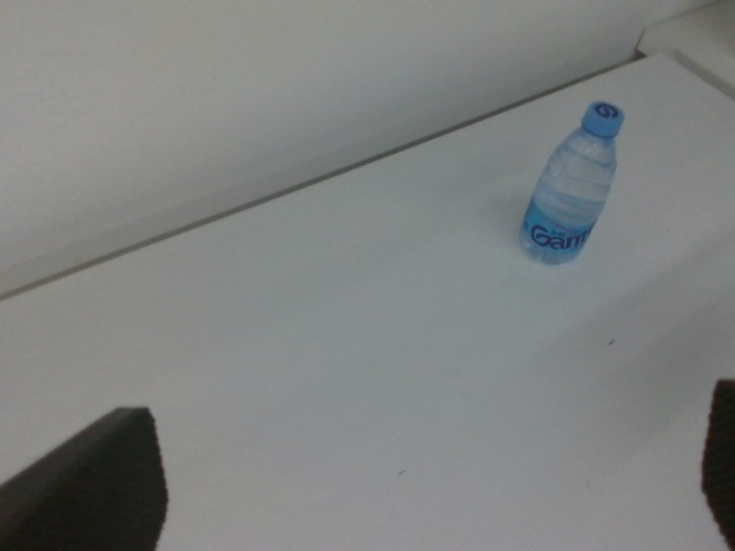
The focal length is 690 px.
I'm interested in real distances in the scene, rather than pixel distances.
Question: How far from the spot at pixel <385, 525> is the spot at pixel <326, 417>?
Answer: around 9.5 centimeters

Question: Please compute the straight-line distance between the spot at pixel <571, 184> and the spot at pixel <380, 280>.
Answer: around 19.2 centimeters

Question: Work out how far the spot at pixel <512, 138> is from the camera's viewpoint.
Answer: around 78.5 centimeters

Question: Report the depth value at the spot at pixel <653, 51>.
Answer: around 96.7 centimeters

